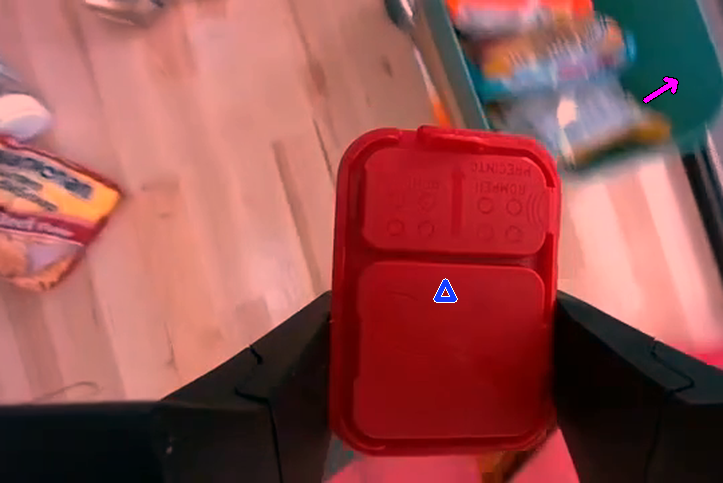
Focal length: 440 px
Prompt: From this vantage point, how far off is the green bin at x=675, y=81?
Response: 37 centimeters.

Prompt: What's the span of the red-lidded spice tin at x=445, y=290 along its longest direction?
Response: 6 centimeters.

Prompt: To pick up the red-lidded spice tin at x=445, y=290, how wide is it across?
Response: 5 centimeters.

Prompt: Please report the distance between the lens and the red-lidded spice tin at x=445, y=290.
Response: 8 centimeters.

